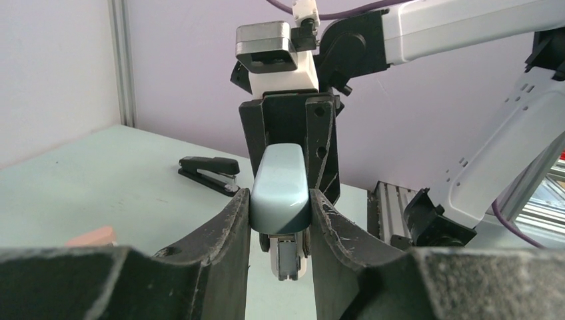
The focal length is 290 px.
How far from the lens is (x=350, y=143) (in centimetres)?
71.7

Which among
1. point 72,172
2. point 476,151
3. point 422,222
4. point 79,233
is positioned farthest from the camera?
point 72,172

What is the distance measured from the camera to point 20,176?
0.530m

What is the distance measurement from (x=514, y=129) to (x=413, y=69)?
34.0 centimetres

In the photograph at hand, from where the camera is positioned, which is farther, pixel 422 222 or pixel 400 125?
pixel 400 125

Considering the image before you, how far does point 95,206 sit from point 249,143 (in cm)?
40.2

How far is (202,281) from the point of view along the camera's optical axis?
0.161ft

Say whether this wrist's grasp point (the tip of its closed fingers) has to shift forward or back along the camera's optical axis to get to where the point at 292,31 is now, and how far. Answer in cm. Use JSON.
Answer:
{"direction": "forward", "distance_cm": 5.7}

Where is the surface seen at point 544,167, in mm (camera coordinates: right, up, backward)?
(533, -12, -582)

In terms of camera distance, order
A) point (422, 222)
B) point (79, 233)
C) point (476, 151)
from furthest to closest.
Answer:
point (79, 233), point (422, 222), point (476, 151)

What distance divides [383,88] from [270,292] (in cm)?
48.9

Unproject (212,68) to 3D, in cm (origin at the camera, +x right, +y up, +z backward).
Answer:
(-17.9, 23.3, -71.7)

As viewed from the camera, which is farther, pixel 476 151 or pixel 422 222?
pixel 422 222

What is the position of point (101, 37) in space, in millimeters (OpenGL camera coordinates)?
(-437, 296, -680)

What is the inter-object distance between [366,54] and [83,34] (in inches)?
25.95

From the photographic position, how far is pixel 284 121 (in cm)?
25.0

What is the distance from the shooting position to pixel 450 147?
663 millimetres

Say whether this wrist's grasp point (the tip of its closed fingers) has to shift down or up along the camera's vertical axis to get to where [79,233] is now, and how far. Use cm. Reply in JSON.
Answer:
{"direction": "down", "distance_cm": 9.4}

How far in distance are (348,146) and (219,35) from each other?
41.3 cm

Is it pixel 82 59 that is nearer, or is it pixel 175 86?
pixel 82 59

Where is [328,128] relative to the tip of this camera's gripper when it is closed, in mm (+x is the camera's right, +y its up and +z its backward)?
(37, 43, -76)

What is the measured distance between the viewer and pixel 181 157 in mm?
691

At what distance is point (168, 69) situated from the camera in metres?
0.746

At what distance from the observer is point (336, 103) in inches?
9.30

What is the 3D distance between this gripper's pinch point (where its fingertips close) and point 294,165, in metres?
0.018

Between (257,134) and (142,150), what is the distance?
55.1 cm

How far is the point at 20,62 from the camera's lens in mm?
527
